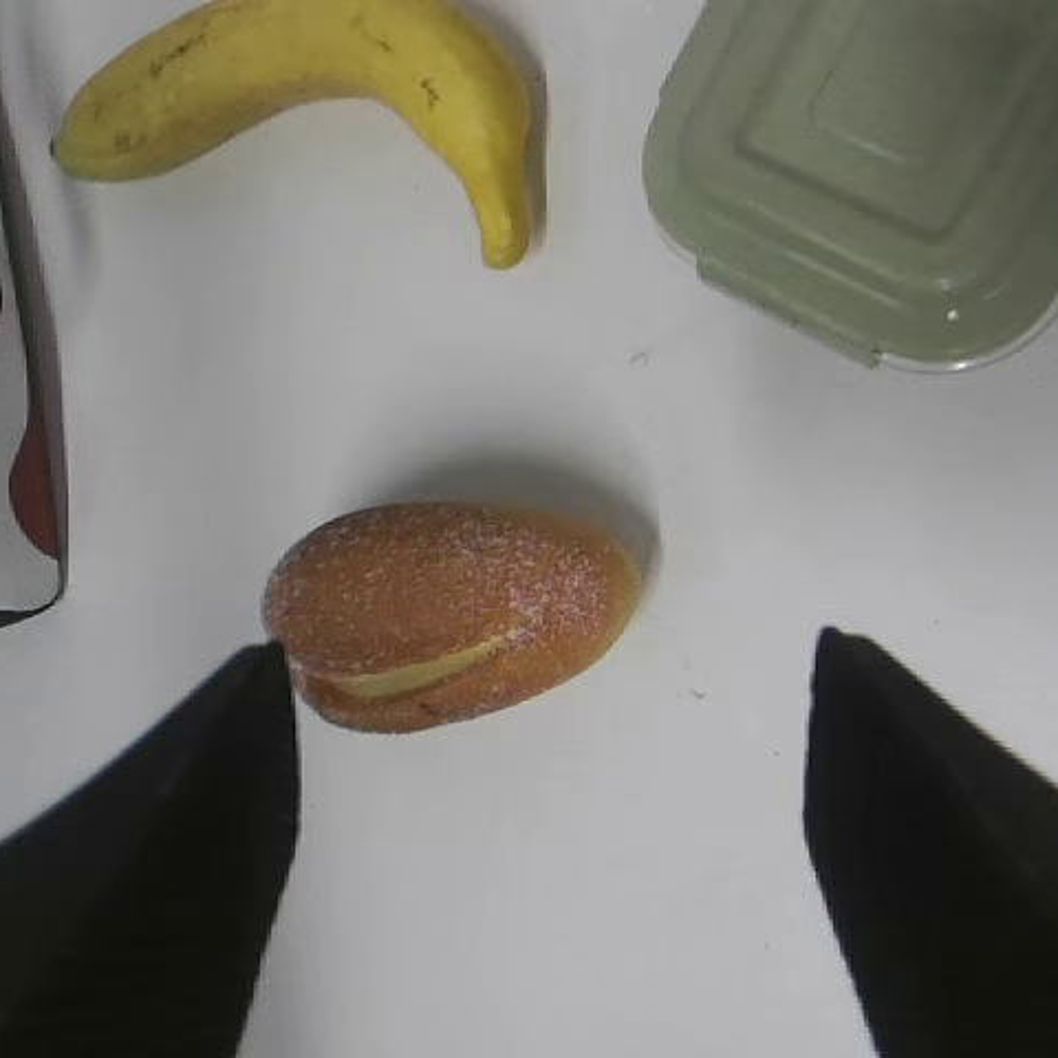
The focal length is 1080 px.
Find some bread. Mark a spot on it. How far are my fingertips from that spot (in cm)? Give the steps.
Where the fingertips would meet: pixel (548, 715), depth ≈ 12.1 cm
Bread: pixel (448, 611), depth ≈ 27.5 cm
Ahead = object depth − fingertip depth = 27.5 − 12.1 = 15.4 cm
Right of the fingertips ≈ -2.7 cm
Down from the fingertips ≈ 0.6 cm
Straight-line distance = √(ahead² + right² + down²) = √(15.4² + (-2.7)² + 0.6²) = 15.6 cm
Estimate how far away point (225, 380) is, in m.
0.385
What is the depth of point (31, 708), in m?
0.425
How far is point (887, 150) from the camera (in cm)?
23.1
